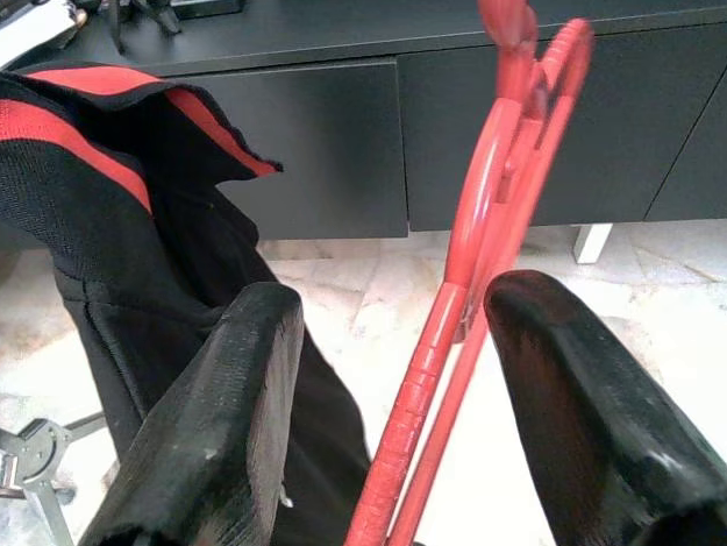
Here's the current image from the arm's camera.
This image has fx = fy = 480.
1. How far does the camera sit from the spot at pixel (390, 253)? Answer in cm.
Around 103.9 centimeters.
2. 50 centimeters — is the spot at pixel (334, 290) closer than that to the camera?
No.
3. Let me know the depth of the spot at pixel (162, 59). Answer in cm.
Around 54.6 centimeters.
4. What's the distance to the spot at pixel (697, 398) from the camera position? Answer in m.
Around 0.781 meters.
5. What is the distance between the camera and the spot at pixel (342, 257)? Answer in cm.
Around 105.0 centimeters.
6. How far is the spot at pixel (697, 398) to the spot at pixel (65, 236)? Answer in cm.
Around 94.0 centimeters.
